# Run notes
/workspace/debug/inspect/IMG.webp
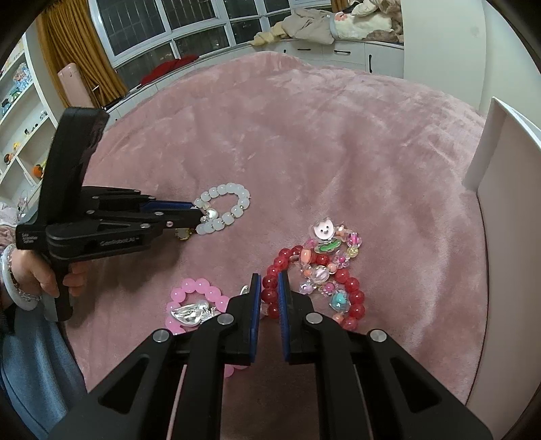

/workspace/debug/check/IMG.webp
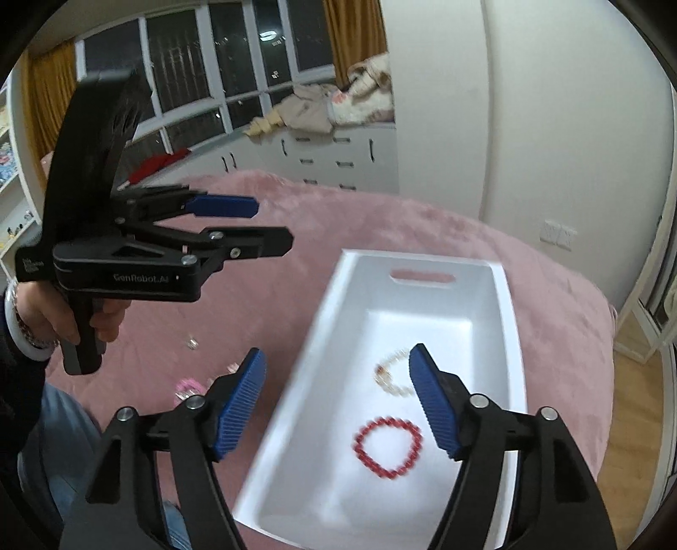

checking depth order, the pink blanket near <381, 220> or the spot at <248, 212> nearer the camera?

the spot at <248, 212>

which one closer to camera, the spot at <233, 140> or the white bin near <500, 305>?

the white bin near <500, 305>

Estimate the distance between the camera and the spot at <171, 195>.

~0.148 meters

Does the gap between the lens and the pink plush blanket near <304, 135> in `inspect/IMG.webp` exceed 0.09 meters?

yes

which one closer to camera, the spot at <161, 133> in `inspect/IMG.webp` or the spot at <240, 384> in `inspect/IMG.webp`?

the spot at <240, 384> in `inspect/IMG.webp`

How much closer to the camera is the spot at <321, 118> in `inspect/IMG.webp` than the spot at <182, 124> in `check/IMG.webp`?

1.568 meters

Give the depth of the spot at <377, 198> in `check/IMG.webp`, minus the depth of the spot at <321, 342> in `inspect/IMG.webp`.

0.509 meters

